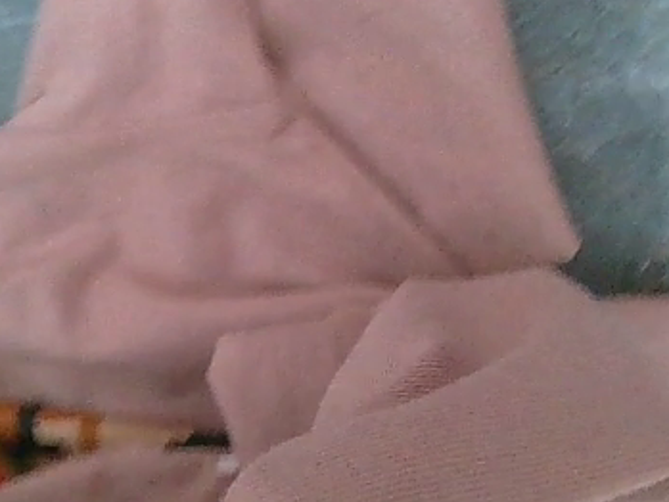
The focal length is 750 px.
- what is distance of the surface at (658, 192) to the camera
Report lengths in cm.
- 17.8 cm
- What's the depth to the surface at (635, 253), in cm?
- 18.3 cm
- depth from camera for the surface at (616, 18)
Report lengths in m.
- 0.170 m
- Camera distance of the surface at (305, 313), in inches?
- 7.8 in
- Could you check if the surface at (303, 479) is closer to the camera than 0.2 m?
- yep
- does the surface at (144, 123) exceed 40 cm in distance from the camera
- nope
